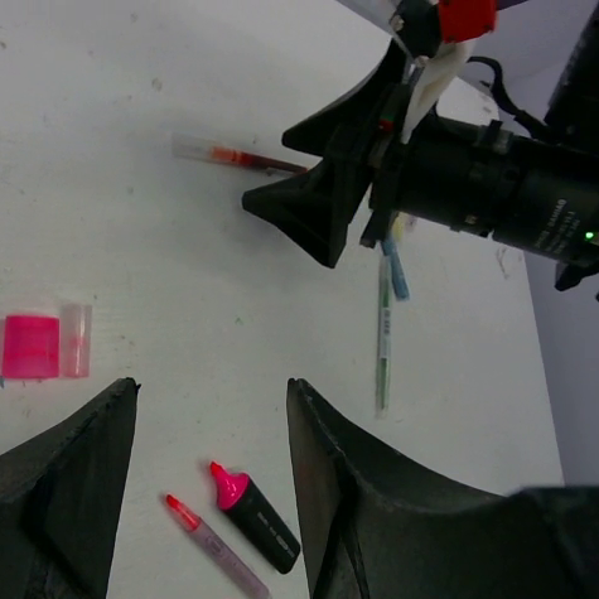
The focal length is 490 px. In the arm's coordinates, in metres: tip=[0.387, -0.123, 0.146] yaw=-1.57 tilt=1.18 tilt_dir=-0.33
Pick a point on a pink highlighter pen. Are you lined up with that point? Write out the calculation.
Pink highlighter pen: pixel (202, 535)
Spot straight below the gripper: (58, 399)
Error right in the picture ~ 0.089 m
Error up in the picture ~ -0.077 m
Picture right, in the arm's axes = (cos(yaw), sin(yaw)) = (cos(-1.57), sin(-1.57)) = (0.001, -1.000)
Picture up, in the arm's axes = (-sin(yaw), cos(yaw)) = (1.000, 0.001)
Move = error right * picture right + error up * picture up = 0.089 * (0.001, -1.000) + (-0.077) * (1.000, 0.001) = (-0.077, -0.089) m
New position = tip + move = (0.387, -0.123) + (-0.077, -0.089) = (0.310, -0.212) m
Distance to move = sqrt((-0.077)**2 + (-0.089)**2) = 0.118 m
Lined up (within 0.02 m)? 0.118 >= 0.02, so no
